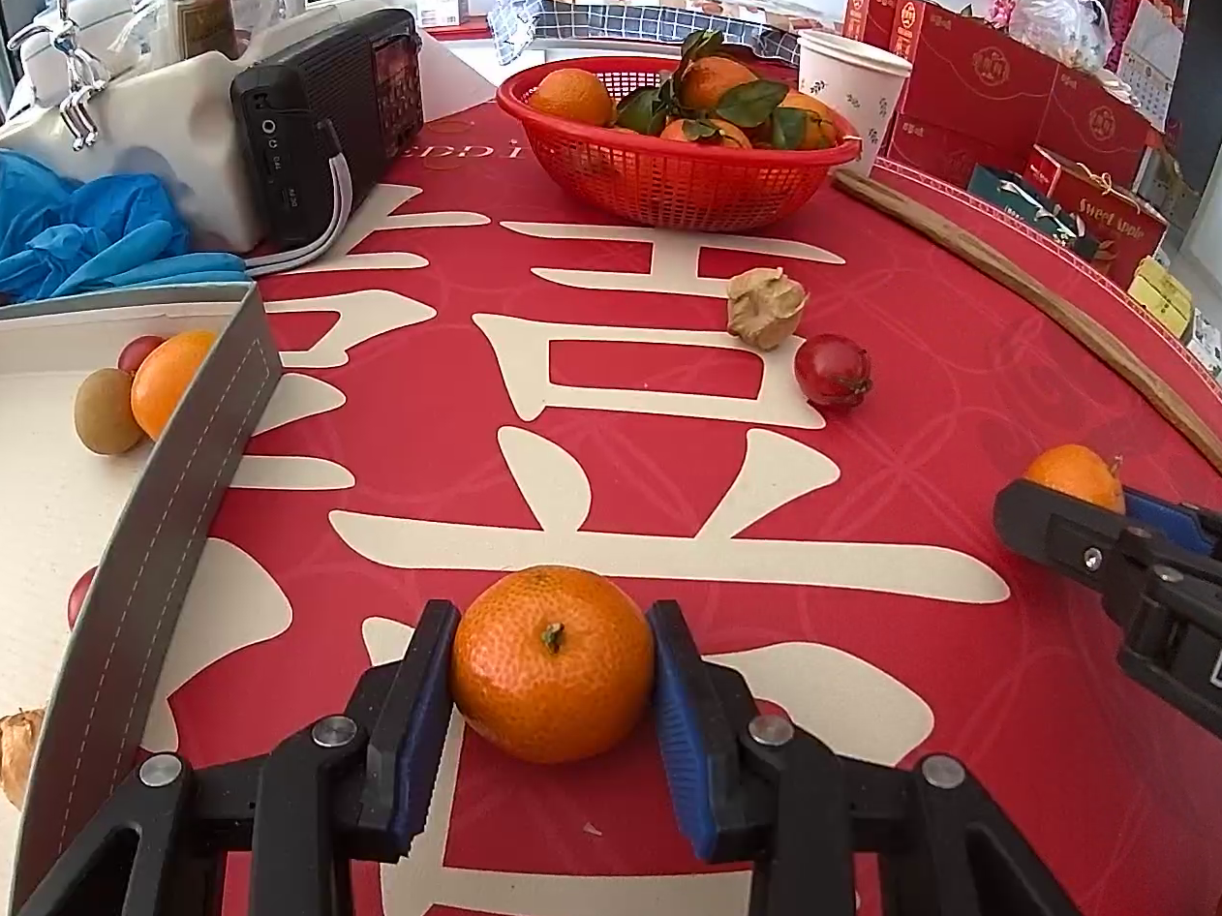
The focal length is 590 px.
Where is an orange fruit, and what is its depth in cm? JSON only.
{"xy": [555, 650], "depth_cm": 9.4}
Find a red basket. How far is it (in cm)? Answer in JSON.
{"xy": [657, 182], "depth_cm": 20.9}
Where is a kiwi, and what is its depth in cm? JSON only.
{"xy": [104, 406], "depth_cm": 14.2}
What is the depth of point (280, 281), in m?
0.223
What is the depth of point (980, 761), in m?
0.103
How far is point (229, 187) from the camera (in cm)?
20.5
